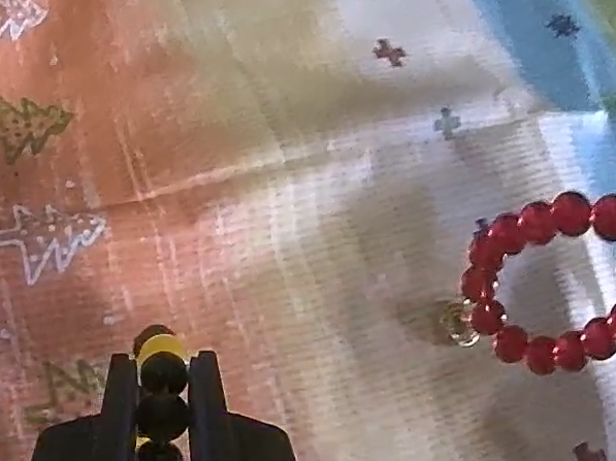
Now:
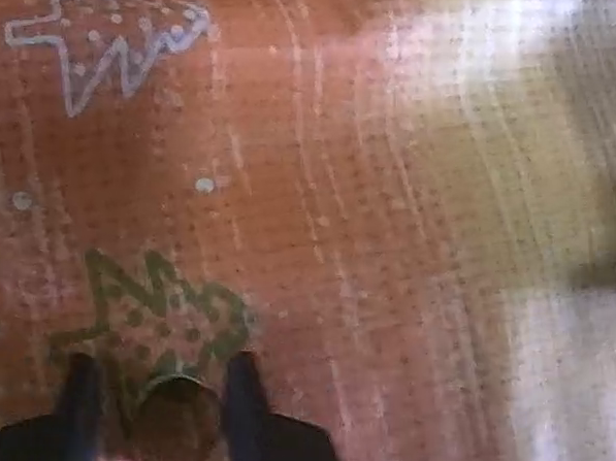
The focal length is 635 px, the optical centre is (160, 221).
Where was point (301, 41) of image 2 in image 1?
[160, 232]
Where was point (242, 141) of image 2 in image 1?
[131, 293]
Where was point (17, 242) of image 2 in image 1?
[3, 357]
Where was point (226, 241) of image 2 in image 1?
[122, 352]
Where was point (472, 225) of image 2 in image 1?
[281, 331]
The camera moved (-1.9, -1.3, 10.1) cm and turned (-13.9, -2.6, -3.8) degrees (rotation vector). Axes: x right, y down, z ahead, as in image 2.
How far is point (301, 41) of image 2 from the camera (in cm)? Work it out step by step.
Same point in image 1: (160, 232)
Lens distortion: too large to triangulate
Depth by eye ≈ 13.8 cm
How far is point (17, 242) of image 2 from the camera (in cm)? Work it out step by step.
Same point in image 1: (3, 357)
Lens distortion: too large to triangulate
Depth by eye ≈ 12.8 cm
